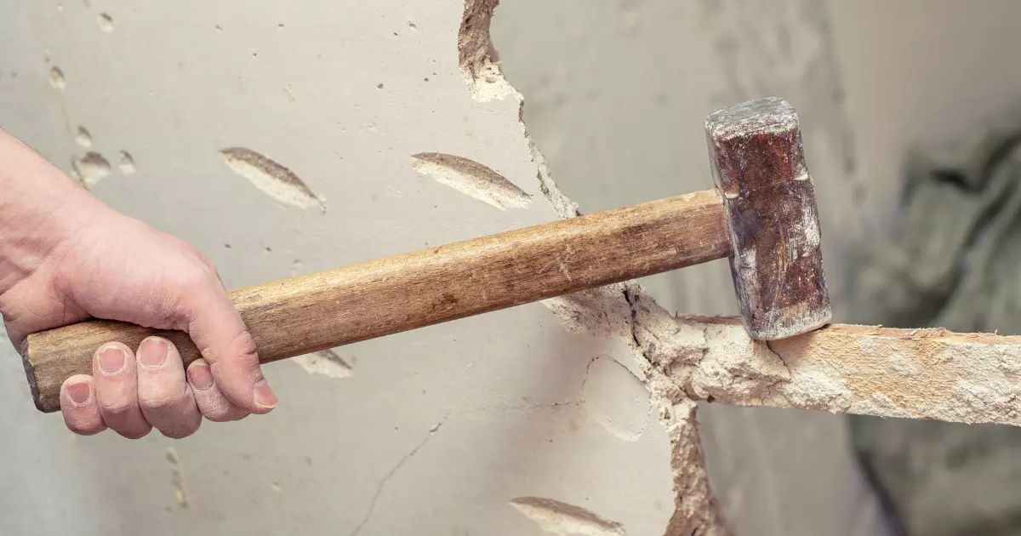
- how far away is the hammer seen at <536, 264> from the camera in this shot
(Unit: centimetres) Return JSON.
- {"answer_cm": 56.1}
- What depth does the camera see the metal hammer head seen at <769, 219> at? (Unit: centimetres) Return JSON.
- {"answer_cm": 55.8}
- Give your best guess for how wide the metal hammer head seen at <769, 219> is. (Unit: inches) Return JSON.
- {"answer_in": 1.5}
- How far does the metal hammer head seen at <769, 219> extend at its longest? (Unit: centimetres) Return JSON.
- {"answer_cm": 10.5}
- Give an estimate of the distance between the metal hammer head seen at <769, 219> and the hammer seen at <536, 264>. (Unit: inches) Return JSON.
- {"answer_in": 4.1}
